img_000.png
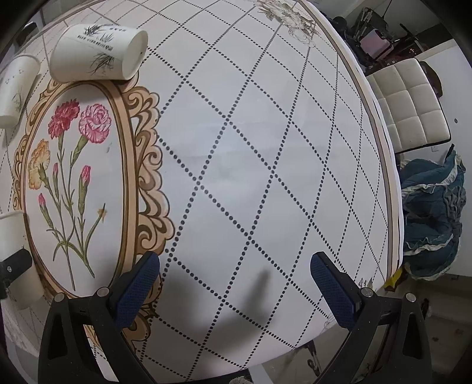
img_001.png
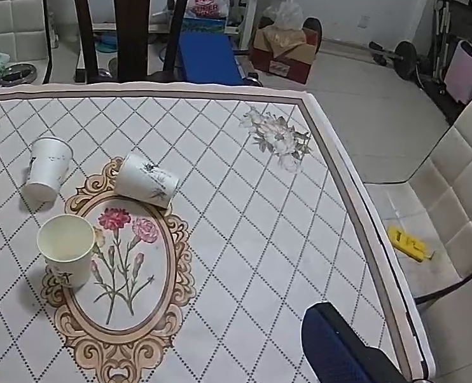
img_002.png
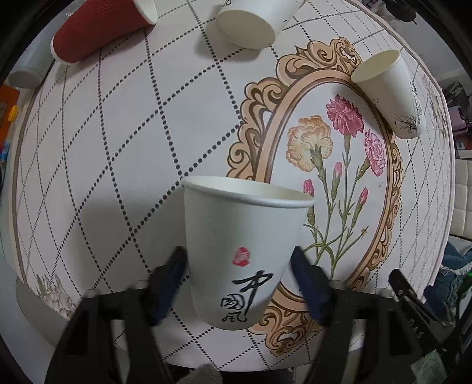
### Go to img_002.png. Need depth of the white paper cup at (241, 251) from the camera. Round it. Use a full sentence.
From the lens, the white paper cup at (241, 251) is about 8 centimetres away.

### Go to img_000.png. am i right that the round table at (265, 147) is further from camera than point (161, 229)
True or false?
true

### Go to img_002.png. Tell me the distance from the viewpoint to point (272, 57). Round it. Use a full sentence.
Point (272, 57) is at a depth of 13 centimetres.

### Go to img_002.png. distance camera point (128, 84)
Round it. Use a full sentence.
The camera is separated from point (128, 84) by 12 centimetres.

